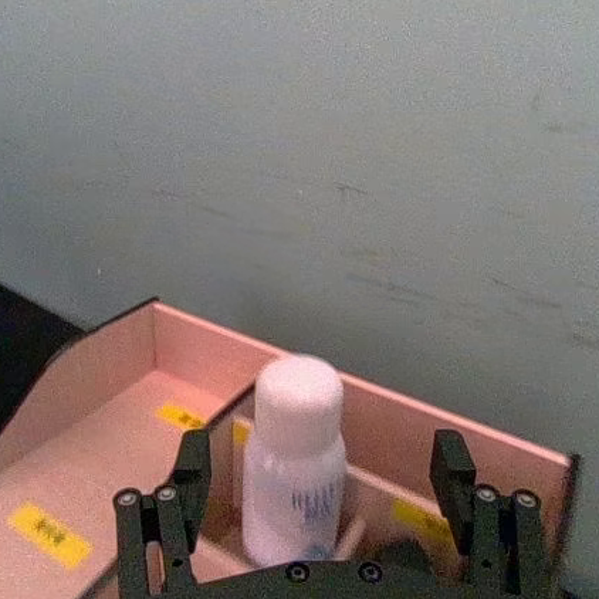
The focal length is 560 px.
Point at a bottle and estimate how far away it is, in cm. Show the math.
Pixel: (298, 463)
Endpoints: (243, 460), (347, 460)
Apparent size = 347 - 243 = 104 px
Actual size: about 4.4 cm
Depth = focal length * actual size / apparent size = 560 * 4.4 / 104 = 23.7 cm
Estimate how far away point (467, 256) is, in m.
0.333
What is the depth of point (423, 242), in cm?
34.6
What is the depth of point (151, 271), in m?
0.514
